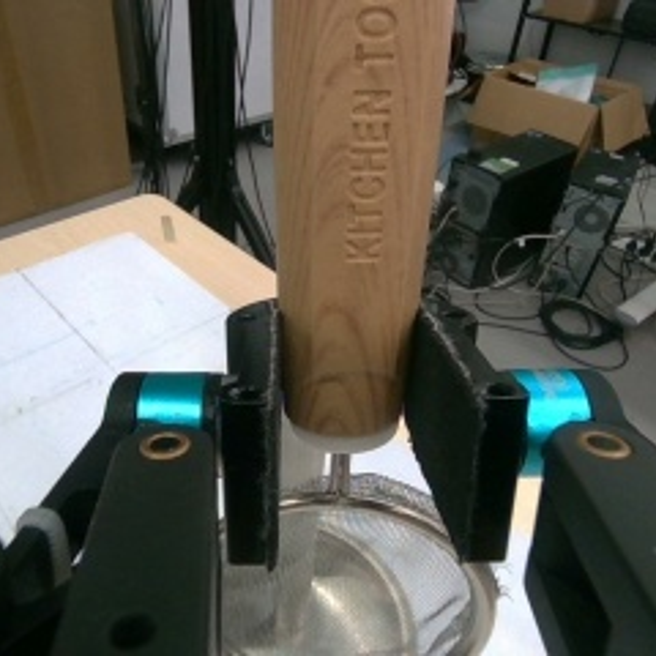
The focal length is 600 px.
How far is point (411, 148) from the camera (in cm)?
8.5
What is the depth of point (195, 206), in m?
1.553
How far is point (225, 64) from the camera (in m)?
1.330
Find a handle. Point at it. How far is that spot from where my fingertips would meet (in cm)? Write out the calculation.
Where the fingertips would meet: at (330, 362), depth ~ 11.2 cm
Handle: at (362, 47), depth ~ 7.9 cm
Ahead = object depth - fingertip depth = 7.9 - 11.2 = -3.3 cm
Right of the fingertips ~ 0.2 cm
Down from the fingertips ~ -4.4 cm
Distance = sqrt(ahead**2 + right**2 + down**2) = sqrt((-3.3)**2 + 0.2**2 + (-4.4)**2) = 5.5 cm
